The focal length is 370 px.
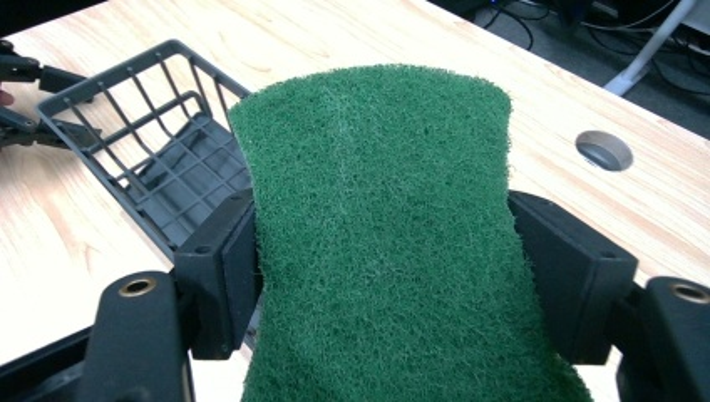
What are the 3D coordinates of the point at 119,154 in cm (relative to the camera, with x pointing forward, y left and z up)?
(31.3, 20.3, 3.9)

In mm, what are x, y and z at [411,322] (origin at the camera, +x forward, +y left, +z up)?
(73, -11, -24)

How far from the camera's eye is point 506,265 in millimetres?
78

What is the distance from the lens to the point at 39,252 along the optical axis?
263 mm

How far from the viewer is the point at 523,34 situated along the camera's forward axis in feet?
4.887

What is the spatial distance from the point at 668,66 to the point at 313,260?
1.953 metres

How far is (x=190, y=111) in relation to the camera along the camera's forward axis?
34.2cm

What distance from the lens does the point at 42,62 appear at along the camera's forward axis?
0.372 meters

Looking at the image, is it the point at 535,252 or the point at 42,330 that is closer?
the point at 535,252

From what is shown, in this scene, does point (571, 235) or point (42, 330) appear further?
point (42, 330)

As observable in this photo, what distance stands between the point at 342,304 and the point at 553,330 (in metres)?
0.044

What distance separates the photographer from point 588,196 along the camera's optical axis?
0.994ft

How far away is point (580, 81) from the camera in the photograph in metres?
0.384

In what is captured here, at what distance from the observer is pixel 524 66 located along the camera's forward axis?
15.56 inches

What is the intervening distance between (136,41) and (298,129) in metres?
0.418

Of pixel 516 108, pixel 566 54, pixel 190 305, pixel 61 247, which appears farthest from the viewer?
pixel 566 54

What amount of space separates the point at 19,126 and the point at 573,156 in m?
0.446

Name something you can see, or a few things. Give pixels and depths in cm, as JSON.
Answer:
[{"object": "basket", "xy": [159, 159], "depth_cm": 25.0}]
